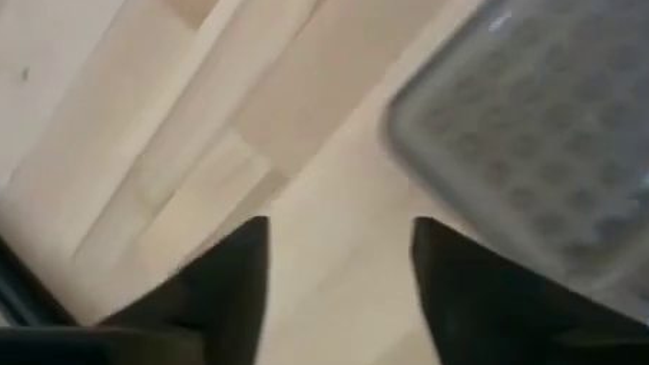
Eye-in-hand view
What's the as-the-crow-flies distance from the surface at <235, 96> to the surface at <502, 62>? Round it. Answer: 13 cm
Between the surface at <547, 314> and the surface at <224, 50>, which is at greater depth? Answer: the surface at <224, 50>
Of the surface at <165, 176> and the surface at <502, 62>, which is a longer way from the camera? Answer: the surface at <165, 176>
